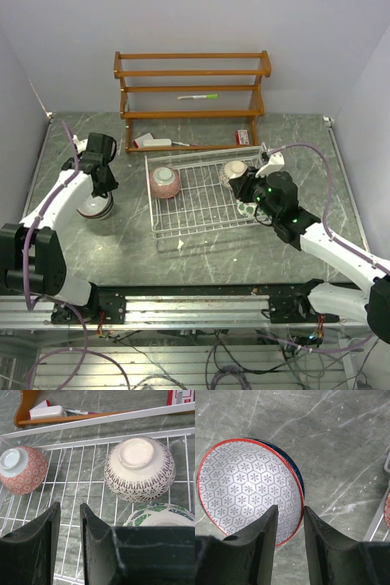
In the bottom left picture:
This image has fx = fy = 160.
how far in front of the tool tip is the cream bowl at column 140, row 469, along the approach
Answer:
3.0 in
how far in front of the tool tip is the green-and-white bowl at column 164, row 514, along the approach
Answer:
0.7 in
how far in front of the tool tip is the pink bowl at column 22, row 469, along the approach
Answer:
5.7 in
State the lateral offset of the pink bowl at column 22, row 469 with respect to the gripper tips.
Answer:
left: 4.1 in
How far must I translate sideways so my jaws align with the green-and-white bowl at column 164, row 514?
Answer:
right: 4.5 in
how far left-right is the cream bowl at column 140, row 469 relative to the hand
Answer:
right: 3.6 in
